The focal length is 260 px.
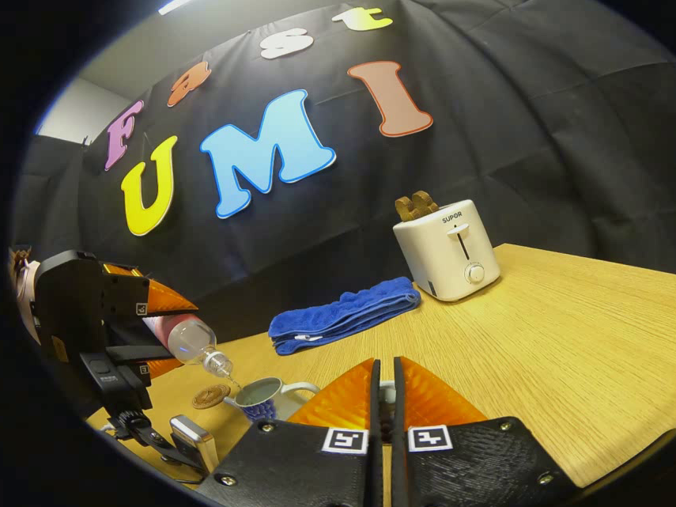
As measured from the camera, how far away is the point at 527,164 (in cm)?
46.8

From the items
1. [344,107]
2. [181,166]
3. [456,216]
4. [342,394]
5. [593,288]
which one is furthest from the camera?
[181,166]

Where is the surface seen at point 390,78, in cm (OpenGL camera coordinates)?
(12.8, 61.5, -59.4)

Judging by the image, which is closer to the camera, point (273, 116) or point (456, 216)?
point (456, 216)

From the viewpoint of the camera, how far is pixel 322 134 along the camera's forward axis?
62.0 cm

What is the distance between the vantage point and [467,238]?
0.354m

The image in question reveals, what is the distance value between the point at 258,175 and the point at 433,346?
62.3cm

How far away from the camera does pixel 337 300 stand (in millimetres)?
659

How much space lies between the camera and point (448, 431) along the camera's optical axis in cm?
5.6

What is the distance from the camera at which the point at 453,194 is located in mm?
602

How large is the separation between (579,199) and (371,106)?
0.631m

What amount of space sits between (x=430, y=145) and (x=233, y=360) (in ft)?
2.642

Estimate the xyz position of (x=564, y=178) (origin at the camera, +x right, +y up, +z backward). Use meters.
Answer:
(0.533, 0.212, -0.398)

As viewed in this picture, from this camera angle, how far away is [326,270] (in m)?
0.653

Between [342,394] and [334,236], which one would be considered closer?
[342,394]

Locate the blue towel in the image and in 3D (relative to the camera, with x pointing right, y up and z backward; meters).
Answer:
(344, 313), at (0.010, -0.129, -0.468)

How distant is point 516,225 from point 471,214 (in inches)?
12.48

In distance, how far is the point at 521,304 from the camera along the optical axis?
26.0 centimetres
